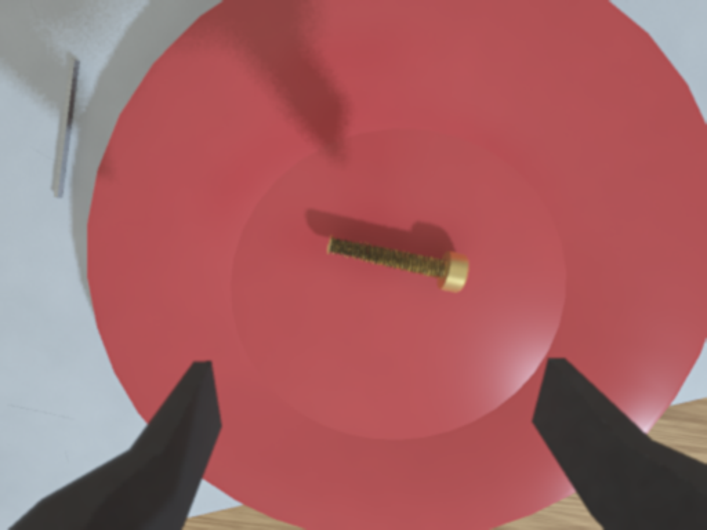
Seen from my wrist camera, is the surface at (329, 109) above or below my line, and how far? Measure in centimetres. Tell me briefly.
About 6.5 cm up.
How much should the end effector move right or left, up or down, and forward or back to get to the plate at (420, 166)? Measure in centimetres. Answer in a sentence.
The plate is 2.1 cm right, 4.5 cm up and 7.1 cm forward.
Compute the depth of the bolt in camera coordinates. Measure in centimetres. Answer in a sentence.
That's 13.8 cm.
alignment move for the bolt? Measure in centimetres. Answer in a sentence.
Shift it 3.0 cm right and 0.9 cm up.
